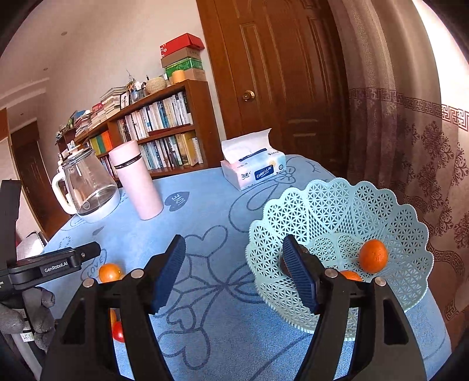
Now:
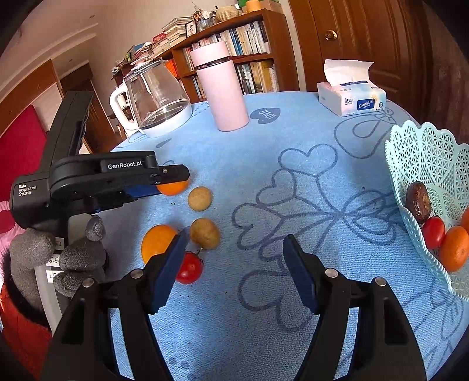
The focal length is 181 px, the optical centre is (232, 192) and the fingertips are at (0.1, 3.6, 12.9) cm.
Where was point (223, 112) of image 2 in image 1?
[140, 204]
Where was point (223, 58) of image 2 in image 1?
[135, 157]
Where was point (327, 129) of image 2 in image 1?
[224, 208]
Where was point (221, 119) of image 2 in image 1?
[140, 209]
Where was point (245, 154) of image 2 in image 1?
[155, 243]
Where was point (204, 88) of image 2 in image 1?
[123, 183]
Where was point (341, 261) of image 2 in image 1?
[224, 320]
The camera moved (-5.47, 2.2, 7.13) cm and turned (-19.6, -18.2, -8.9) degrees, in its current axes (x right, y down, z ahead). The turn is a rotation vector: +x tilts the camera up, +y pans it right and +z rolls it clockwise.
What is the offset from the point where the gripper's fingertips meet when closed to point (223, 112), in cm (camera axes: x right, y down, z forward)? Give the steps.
In image 1: (140, 204)
Lens distortion: too large to triangulate
Depth ~ 29.5 cm
Right of the camera ~ -1.6 cm
Down from the camera ~ -13.9 cm
From the fingertips = (right, down, depth) - fingertips = (-1.6, -13.9, 29.5) - (0.1, 3.6, 12.9) = (-1.7, -17.5, 16.6) cm
If I closed now, would that point be between the fingertips? no
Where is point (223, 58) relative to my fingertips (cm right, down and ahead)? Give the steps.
In image 1: (135, 157)
Lens distortion: too large to triangulate
Depth ~ 22.8 cm
Right of the camera ~ -1.5 cm
Down from the camera ~ -21.1 cm
From the fingertips = (right, down, depth) - fingertips = (-1.5, -21.1, 22.8) - (0.1, 3.6, 12.9) = (-1.6, -24.7, 9.9) cm
If I closed now, would that point be between the fingertips? no
